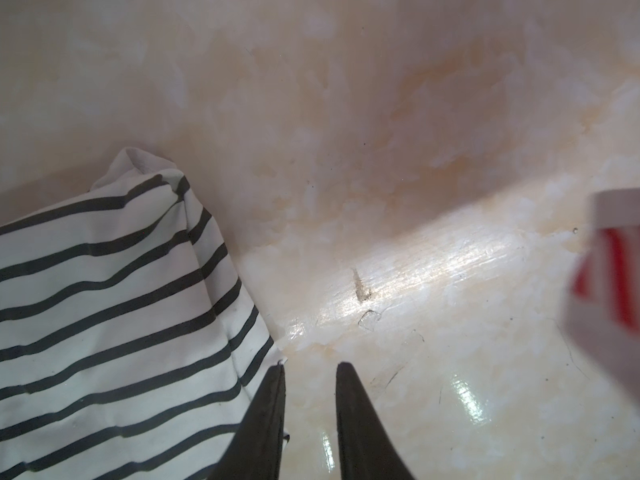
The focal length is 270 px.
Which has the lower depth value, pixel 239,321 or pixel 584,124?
Should be pixel 239,321.

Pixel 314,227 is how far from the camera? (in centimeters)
That's 15.2 centimeters.

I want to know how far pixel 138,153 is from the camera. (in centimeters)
12.9 centimeters.

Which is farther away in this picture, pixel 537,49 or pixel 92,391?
Pixel 537,49, it's more distant.

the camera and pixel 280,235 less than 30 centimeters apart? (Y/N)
Y.

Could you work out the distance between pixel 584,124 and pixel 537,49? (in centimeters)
approx 5.2 centimeters

